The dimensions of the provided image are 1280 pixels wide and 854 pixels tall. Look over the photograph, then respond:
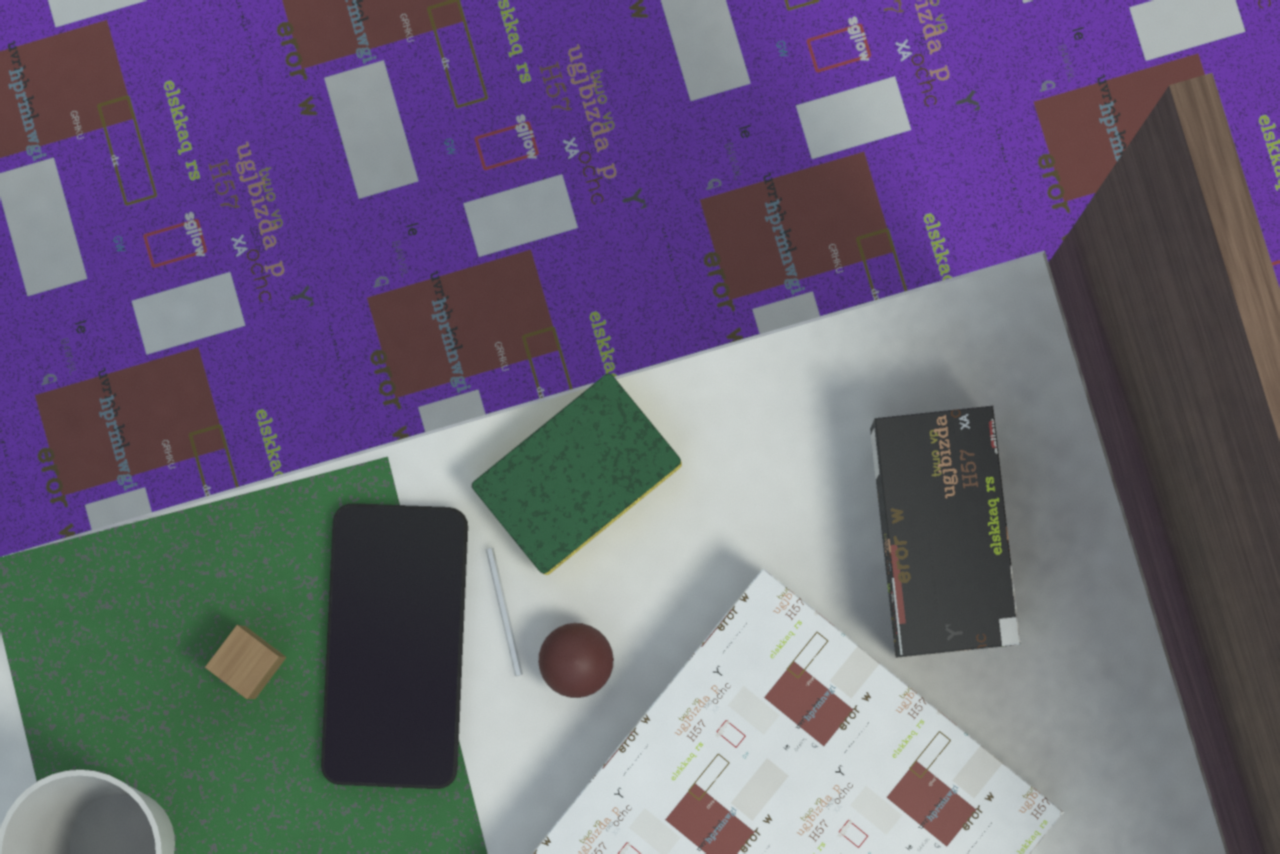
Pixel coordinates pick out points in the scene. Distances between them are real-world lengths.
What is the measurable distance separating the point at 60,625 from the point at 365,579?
0.589ft

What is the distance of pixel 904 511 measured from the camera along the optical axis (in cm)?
174.1

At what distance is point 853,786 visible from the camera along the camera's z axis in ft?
5.738

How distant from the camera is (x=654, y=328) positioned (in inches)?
100.49

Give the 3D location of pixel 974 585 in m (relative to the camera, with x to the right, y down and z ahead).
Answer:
(0.184, 0.087, 1.736)

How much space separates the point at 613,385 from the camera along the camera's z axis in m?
1.795

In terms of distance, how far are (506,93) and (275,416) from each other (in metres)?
0.323

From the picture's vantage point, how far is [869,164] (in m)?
2.557

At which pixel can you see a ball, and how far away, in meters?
[575,660], 1.769 meters

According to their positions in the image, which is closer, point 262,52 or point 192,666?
point 192,666

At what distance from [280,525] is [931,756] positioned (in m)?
0.396

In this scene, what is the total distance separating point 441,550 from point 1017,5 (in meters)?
0.956

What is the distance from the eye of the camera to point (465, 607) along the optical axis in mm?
1817

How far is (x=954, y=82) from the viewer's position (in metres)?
2.560

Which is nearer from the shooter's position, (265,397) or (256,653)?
(256,653)

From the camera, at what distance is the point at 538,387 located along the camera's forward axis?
2.552 metres

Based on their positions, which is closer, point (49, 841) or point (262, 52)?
point (49, 841)

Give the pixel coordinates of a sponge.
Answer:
(577,474)

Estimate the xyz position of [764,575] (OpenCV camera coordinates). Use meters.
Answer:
(0.069, 0.083, 1.760)
